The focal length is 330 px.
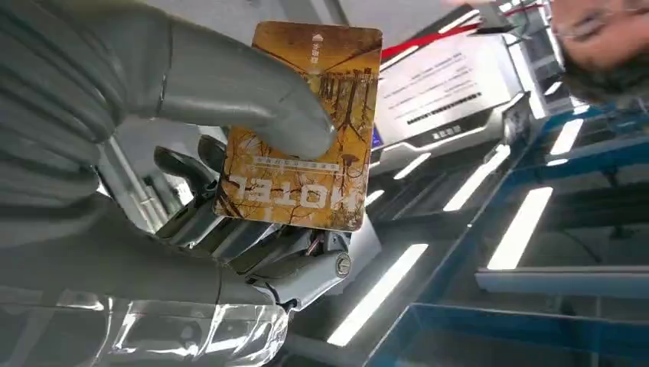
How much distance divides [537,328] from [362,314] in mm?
1368

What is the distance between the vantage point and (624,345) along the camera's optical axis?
1.604m

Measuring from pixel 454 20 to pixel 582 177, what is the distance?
14.868 ft

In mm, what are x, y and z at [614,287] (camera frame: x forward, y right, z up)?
(1881, 1665, -582)

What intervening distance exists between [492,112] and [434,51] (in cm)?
191.2

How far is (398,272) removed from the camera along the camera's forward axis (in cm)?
321.4

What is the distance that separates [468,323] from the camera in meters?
2.132

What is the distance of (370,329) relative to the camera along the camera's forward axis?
9.147 feet

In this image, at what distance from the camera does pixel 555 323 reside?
176.7cm

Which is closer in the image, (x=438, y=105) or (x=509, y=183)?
(x=509, y=183)

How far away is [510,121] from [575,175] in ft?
3.975

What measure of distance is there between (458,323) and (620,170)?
9.545 feet

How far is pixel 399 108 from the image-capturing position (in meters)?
8.545

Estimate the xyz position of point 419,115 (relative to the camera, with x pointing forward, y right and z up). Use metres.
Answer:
(8.315, 2.378, 1.791)

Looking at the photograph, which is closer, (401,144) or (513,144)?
(513,144)

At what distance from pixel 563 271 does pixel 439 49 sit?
656.8cm

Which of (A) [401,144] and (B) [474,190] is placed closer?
(B) [474,190]

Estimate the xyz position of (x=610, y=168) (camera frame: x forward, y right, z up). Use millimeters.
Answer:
(3603, 3141, 193)

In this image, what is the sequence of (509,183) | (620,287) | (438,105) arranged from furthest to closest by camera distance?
1. (438,105)
2. (509,183)
3. (620,287)

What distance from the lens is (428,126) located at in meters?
8.302

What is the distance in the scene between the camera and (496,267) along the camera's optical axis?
251.0 cm

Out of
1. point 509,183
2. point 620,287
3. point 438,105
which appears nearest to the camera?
point 620,287

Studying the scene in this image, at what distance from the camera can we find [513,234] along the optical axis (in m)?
2.847
